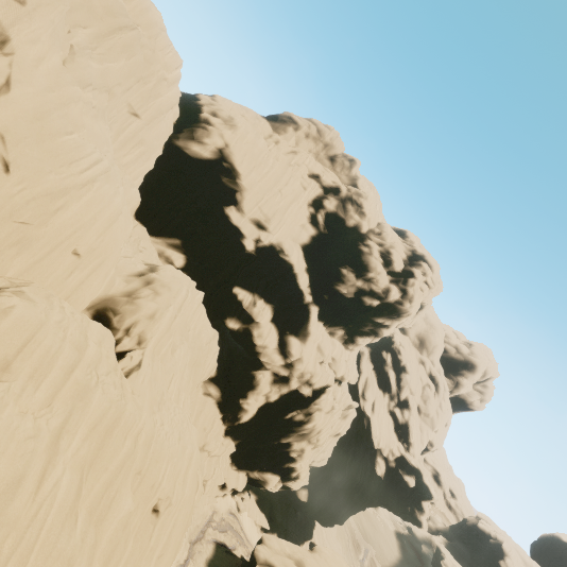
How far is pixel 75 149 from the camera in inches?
637

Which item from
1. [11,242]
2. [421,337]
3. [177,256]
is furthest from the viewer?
[421,337]

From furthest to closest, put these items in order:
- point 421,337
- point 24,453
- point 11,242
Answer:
point 421,337
point 11,242
point 24,453

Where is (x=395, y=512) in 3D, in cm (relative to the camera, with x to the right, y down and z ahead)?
(1674, 3387, 5193)

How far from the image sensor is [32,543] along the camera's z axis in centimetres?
911

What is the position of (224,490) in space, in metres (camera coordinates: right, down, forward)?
(-6.05, 21.29, 36.33)

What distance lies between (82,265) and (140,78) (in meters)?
17.0

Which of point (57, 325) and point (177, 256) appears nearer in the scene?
point (57, 325)

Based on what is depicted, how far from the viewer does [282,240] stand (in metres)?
39.2

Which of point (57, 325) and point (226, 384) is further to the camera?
point (226, 384)

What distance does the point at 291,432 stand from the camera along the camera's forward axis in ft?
122

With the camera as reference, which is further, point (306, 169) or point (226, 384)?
point (306, 169)

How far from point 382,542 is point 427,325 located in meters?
48.2

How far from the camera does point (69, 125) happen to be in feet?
53.4

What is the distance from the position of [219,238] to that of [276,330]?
11800mm

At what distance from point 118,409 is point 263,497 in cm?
4295

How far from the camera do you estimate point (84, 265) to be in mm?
16942

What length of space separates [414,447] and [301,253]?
3812 centimetres

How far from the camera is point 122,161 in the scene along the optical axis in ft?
89.6

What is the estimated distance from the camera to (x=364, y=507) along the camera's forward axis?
52341 millimetres

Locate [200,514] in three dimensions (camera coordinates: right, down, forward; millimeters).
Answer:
(-7680, 21313, 32647)

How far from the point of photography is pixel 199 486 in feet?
67.4

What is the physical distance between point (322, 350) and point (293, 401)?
20.9 ft
